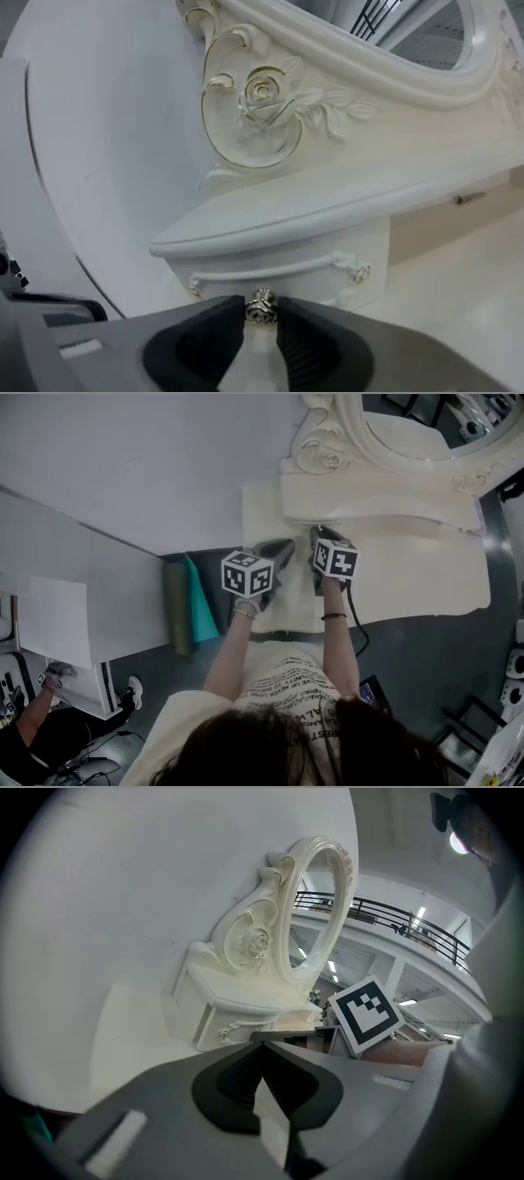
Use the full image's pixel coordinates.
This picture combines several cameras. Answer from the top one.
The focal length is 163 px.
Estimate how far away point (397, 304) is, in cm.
10.6
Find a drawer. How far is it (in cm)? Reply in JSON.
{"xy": [278, 270], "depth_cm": 8.8}
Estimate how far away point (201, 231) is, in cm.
10.4
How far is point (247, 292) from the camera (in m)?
0.10
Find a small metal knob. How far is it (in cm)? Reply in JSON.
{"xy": [261, 305], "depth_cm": 8.5}
